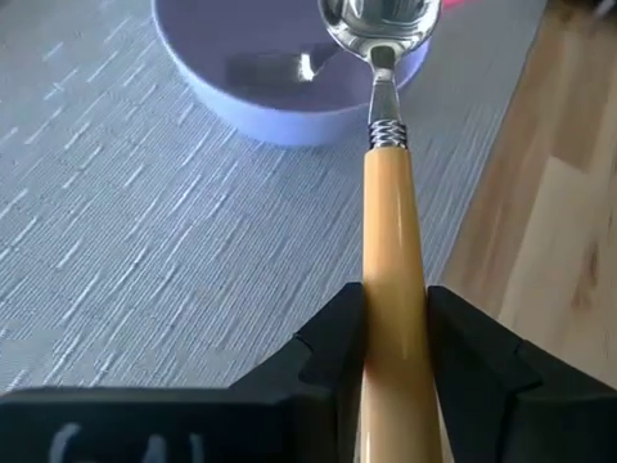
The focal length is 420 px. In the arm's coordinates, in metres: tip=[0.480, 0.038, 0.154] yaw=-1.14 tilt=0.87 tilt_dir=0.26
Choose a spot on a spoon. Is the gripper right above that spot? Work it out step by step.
Spoon: at (387, 193)
Where the gripper would land: (402, 307)
Gap right in the picture ≈ -0.008 m
Gap up in the picture ≈ 0.024 m
Picture right, in the arm's axes = (cos(yaw), sin(yaw)) = (cos(-1.14), sin(-1.14)) = (0.418, -0.909)
Picture up, in the arm's axes = (-sin(yaw), cos(yaw)) = (0.909, 0.418)
Move = gap right × picture right + gap up × picture up = -0.008 × (0.418, -0.909) + 0.024 × (0.909, 0.418) = (0.018, 0.017) m
New position = tip + move = (0.480, 0.038) + (0.018, 0.017) = (0.498, 0.055) m
Distance to move = √(0.018² + 0.017²) = 0.025 m
Lined up (within 0.02 m)? 0.025 ≥ 0.02, so no
